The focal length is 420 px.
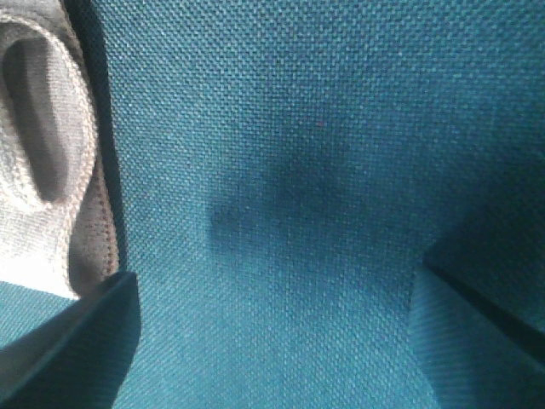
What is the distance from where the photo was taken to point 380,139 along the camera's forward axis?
11.6 centimetres

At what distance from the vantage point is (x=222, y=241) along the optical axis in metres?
0.146

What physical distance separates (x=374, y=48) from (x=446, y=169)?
37 millimetres

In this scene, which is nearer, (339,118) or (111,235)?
(339,118)

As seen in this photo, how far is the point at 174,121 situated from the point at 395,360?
10.4 cm

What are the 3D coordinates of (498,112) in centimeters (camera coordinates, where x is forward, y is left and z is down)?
(10.4, -5.4, -1.9)

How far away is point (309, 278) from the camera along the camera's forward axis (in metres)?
0.137

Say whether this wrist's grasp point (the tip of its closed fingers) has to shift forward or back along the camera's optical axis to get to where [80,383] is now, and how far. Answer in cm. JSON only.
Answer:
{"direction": "back", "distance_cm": 3.4}

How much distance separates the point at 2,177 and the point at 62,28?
0.188 feet

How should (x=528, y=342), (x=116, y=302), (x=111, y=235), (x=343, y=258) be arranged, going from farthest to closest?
(x=111, y=235) > (x=343, y=258) > (x=116, y=302) > (x=528, y=342)

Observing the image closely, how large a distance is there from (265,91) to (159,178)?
0.050m

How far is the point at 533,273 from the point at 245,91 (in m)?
0.092

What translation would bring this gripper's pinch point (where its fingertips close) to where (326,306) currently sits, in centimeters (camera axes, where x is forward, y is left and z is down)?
(1.8, -1.7, 0.6)

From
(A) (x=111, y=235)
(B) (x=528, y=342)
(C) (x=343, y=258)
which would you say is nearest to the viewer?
(B) (x=528, y=342)

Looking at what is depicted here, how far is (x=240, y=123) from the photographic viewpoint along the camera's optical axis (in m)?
0.130

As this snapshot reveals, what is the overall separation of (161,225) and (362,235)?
0.072 metres

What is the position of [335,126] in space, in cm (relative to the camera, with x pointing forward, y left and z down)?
(12.0, -1.8, -1.8)

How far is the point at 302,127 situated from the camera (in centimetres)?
12.4

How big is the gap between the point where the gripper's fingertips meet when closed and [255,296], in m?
0.029

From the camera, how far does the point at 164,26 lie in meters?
0.130

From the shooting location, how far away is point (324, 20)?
0.113 metres

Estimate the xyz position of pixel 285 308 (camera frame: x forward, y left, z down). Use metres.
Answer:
(0.145, -0.004, 0.040)

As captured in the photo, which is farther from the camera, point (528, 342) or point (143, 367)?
point (143, 367)

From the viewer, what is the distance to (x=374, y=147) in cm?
11.7

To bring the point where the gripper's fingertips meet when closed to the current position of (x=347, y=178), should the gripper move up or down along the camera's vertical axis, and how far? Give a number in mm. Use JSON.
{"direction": "up", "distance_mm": 35}

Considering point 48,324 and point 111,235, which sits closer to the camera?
point 48,324

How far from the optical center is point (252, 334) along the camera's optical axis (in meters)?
0.153
